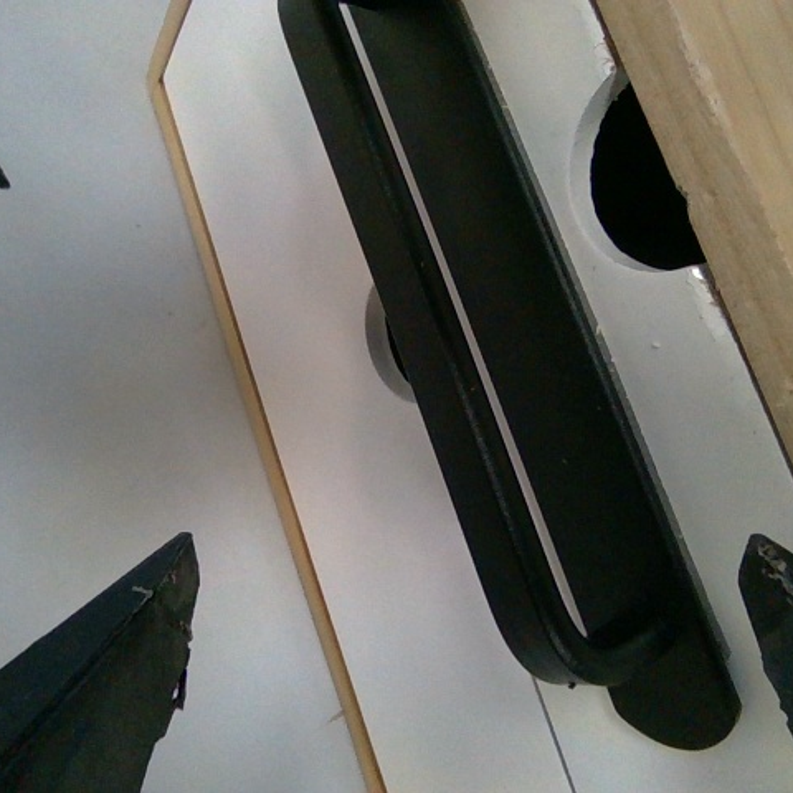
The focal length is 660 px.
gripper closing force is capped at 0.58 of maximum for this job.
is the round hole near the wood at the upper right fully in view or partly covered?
partly covered
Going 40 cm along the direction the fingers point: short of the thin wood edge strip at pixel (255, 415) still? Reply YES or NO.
NO
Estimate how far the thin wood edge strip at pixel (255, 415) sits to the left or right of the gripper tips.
Close to 6.9 cm to the left.
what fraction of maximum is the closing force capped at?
the closing force is capped at 0.58 of maximum.
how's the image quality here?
it's a bit grainy and soft, but the main shapes are easy to make out.
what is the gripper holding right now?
nothing, its jaws are apart
